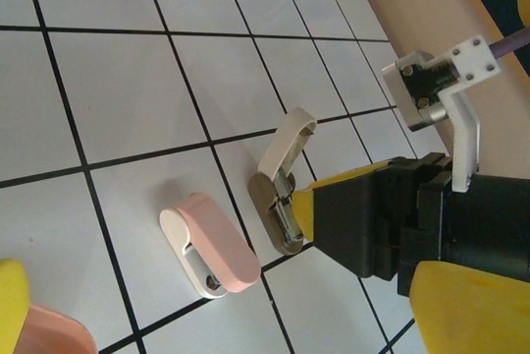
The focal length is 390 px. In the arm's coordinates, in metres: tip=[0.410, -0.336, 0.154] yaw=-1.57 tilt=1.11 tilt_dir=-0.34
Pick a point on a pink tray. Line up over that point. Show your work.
Pink tray: at (55, 342)
Where the gripper would land: (87, 317)
Error right in the image ≈ -0.004 m
Error up in the image ≈ -0.009 m
Image right, in the arm's axes = (cos(yaw), sin(yaw)) = (cos(-1.57), sin(-1.57)) = (0.001, -1.000)
Image up, in the arm's axes = (-sin(yaw), cos(yaw)) = (1.000, 0.001)
Move = error right * image right + error up * image up = -0.004 * (0.001, -1.000) + (-0.009) * (1.000, 0.001) = (-0.009, 0.004) m
Target = tip + move = (0.410, -0.336) + (-0.009, 0.004) = (0.401, -0.332) m
Length of the move = sqrt((-0.009)^2 + 0.004^2) = 0.010 m
Already lined up (within 0.02 m)? 0.010 < 0.02, so yes
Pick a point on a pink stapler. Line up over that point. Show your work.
Pink stapler: at (219, 263)
Where the gripper would land: (87, 317)
Error right in the image ≈ 0.072 m
Error up in the image ≈ 0.034 m
Image right, in the arm's axes = (cos(yaw), sin(yaw)) = (cos(-1.57), sin(-1.57)) = (0.001, -1.000)
Image up, in the arm's axes = (-sin(yaw), cos(yaw)) = (1.000, 0.001)
Move = error right * image right + error up * image up = 0.072 * (0.001, -1.000) + 0.034 * (1.000, 0.001) = (0.034, -0.072) m
Target = tip + move = (0.410, -0.336) + (0.034, -0.072) = (0.444, -0.408) m
Length of the move = sqrt(0.034^2 + (-0.072)^2) = 0.080 m
Already lined up (within 0.02 m)? 0.080 >= 0.02, so no
